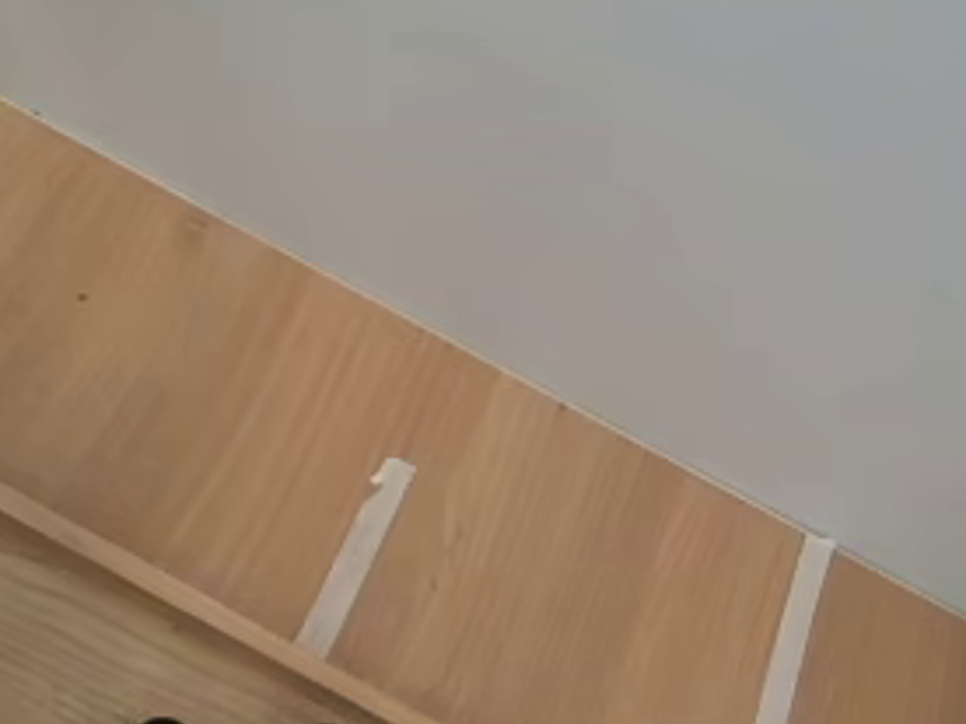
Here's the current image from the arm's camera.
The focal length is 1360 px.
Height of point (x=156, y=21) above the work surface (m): 0.082
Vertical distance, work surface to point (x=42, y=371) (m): 0.000
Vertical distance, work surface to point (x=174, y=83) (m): 0.058
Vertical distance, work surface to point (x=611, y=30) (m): 0.171
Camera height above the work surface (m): 0.432
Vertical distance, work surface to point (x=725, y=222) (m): 0.127
